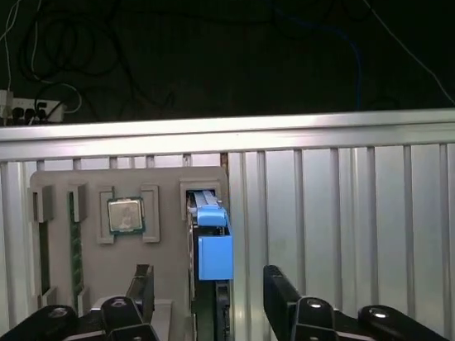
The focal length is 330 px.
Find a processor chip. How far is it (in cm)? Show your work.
Pixel: (125, 215)
Edges: (124, 198), (127, 234)
Apparent span = √((127 − 124)² + (234 − 198)²) = 36 px
Physical span ≈ 3.7 cm
Depth = focal length × physical span ÷ apparent span = 330 × 3.7 ÷ 36 = 33.9 cm
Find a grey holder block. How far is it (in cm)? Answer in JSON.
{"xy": [166, 183], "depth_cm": 34.5}
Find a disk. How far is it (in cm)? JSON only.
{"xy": [214, 253], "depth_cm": 19.4}
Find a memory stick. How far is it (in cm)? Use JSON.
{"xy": [75, 246], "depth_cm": 32.9}
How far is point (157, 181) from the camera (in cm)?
34.4
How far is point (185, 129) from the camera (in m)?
0.351
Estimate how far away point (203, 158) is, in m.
0.353
